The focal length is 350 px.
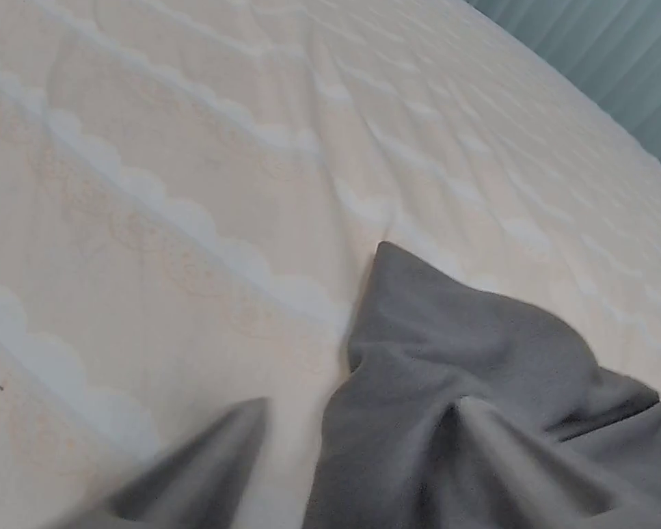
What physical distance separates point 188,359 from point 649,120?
1858 mm

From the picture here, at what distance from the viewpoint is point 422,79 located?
1.071ft

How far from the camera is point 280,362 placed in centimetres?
13.2

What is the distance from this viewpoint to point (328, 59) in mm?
255

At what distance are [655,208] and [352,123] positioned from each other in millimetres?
695

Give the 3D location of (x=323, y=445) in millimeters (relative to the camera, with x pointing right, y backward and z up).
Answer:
(-3, -121, -65)

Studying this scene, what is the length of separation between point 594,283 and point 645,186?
0.585 m

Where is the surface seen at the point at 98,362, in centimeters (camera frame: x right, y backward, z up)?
(-7.7, -10.6, -3.4)

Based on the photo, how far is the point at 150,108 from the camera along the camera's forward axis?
0.168 meters

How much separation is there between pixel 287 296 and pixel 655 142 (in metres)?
1.876

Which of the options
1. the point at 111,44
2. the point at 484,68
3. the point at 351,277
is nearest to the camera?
the point at 351,277

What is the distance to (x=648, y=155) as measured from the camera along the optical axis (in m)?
0.894

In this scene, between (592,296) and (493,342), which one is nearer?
(493,342)

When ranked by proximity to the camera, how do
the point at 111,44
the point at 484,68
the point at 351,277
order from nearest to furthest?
the point at 351,277, the point at 111,44, the point at 484,68

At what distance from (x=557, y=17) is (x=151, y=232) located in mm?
1597

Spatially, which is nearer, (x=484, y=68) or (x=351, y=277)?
(x=351, y=277)

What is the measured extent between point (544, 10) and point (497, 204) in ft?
4.571

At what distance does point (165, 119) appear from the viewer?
0.168 meters

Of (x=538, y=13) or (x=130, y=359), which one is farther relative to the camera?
(x=538, y=13)

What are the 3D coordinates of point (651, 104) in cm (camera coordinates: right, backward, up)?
(136.5, -105.7, 65.6)

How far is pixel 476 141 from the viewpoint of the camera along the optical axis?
294 mm

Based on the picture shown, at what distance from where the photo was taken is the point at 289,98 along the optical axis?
0.690 feet

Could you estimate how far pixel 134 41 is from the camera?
0.624 ft
